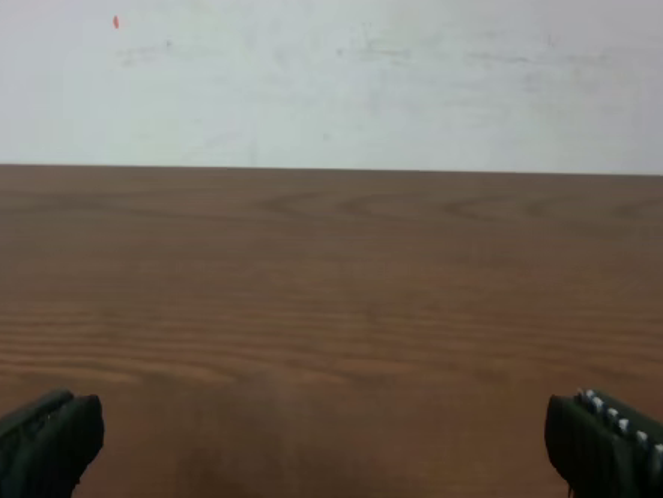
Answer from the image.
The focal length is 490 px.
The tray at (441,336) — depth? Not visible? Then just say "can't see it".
can't see it
The surface at (263,98) or the surface at (293,289): which one is farther away from the camera?
The surface at (263,98) is the farther one.
Do you have the white wall in sight? Return a boolean.
true
I'd like to know how much farther the surface at (388,185) is than the surface at (121,346) from where the camera is.
About 24.4 cm.
